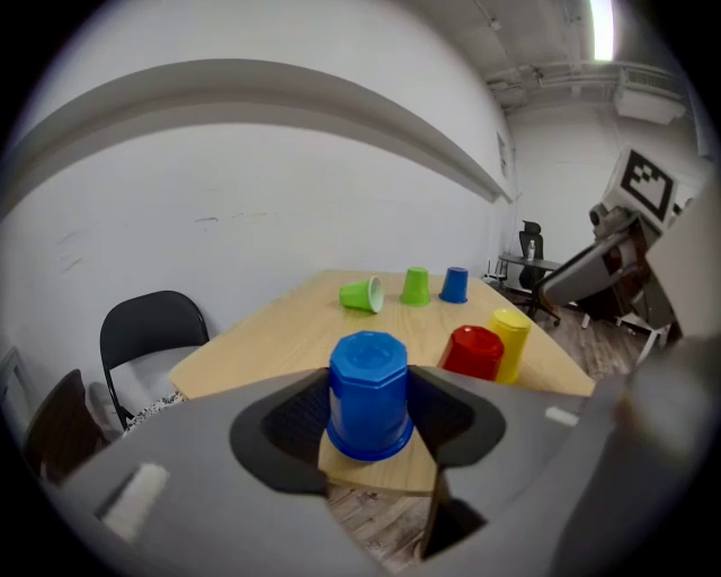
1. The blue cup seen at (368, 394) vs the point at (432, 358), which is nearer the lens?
The blue cup seen at (368, 394) is closer to the camera.
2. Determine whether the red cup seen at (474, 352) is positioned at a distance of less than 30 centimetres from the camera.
yes
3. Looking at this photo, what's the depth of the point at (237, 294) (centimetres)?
The point at (237, 294) sits about 51 centimetres away.
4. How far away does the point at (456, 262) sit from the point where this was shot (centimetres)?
Somewhere near 136 centimetres.
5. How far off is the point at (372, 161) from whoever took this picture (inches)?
About 27 inches.
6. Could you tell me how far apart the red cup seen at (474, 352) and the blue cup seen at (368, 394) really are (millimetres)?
roughly 98 millimetres
